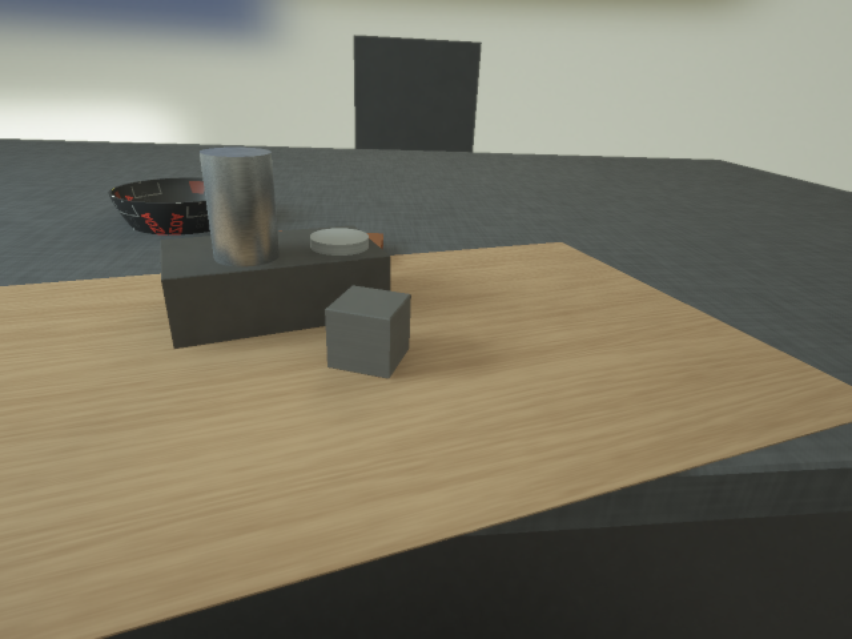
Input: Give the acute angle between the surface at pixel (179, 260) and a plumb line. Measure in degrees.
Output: approximately 90 degrees
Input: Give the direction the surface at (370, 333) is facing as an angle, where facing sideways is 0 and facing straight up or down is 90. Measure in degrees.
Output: approximately 0 degrees
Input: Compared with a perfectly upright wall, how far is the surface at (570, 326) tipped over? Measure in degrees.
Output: approximately 90 degrees
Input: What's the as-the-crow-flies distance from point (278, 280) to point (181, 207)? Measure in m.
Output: approximately 0.214 meters
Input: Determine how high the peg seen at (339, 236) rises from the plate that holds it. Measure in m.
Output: approximately 0.006 meters
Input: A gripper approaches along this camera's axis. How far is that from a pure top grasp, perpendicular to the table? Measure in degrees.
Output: approximately 65 degrees
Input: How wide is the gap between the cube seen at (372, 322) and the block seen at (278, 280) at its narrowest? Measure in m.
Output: approximately 0.022 meters
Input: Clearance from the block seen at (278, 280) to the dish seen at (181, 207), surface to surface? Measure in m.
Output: approximately 0.138 meters
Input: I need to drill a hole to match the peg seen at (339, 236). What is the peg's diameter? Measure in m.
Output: approximately 0.035 meters
